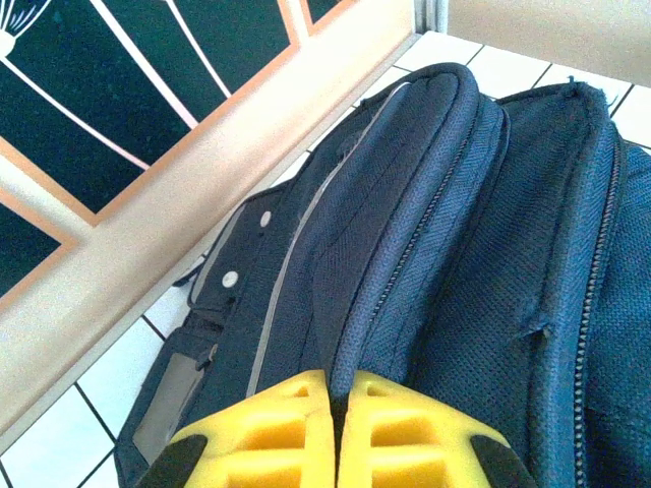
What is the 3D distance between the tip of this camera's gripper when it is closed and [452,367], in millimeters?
30

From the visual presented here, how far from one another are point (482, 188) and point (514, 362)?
0.175 feet

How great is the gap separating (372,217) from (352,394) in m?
0.050

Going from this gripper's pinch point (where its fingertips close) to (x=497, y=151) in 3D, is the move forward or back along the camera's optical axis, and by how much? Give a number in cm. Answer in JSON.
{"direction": "forward", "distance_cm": 3.2}

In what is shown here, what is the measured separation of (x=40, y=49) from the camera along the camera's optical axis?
318 millimetres

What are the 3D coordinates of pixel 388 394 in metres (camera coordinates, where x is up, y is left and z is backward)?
(-0.029, -0.013, -0.078)

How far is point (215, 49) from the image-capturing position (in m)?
0.429

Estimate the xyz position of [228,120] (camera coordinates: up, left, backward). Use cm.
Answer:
(15.1, 11.5, -48.3)

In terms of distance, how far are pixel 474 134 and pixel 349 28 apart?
52.1 centimetres

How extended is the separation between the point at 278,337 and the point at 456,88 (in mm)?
98

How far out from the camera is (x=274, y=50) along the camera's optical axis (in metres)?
0.485

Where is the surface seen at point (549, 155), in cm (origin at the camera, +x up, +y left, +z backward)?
(2.6, -6.5, -11.4)

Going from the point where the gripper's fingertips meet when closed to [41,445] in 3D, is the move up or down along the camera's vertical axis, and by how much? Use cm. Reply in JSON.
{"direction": "down", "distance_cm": 17.6}

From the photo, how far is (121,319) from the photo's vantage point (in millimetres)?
480

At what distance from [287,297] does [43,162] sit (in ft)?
1.103

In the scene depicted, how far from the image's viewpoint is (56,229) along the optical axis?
1.293 ft

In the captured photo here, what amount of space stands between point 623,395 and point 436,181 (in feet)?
0.214

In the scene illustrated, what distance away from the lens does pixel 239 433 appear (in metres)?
0.066

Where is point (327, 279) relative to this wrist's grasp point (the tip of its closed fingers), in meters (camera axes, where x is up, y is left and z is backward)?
(0.025, 0.000, -0.022)

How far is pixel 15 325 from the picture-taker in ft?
1.341

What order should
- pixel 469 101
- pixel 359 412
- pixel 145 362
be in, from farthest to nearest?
pixel 145 362 → pixel 469 101 → pixel 359 412

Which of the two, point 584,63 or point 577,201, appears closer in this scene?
point 577,201

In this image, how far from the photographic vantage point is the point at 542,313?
0.087 meters

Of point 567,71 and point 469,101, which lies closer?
point 469,101

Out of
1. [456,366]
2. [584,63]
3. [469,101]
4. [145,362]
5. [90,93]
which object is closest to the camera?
[456,366]

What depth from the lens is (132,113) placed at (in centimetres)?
39.7
